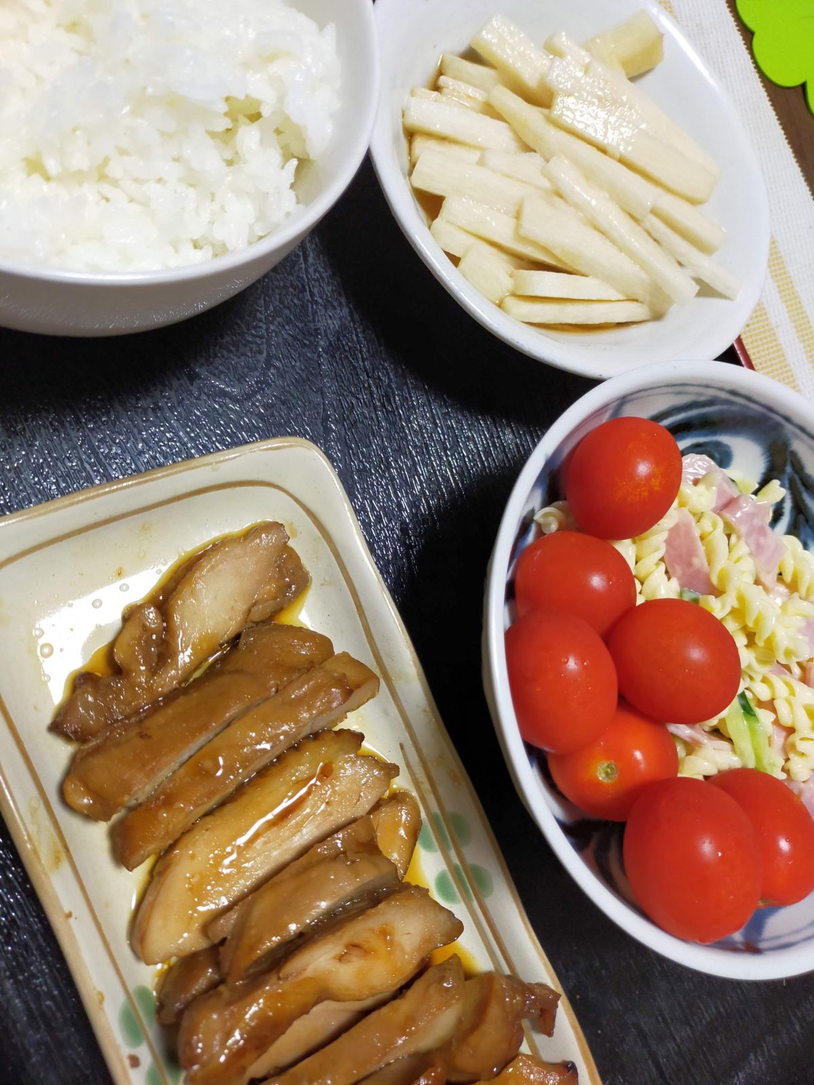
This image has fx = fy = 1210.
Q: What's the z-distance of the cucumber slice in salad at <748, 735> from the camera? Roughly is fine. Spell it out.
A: Twenty-six centimetres
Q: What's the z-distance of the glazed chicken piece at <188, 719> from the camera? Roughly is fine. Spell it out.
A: Twenty-three centimetres
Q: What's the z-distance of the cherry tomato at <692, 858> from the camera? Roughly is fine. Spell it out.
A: Twenty-two centimetres
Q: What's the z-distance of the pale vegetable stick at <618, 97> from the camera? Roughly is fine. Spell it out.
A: Twenty-nine centimetres
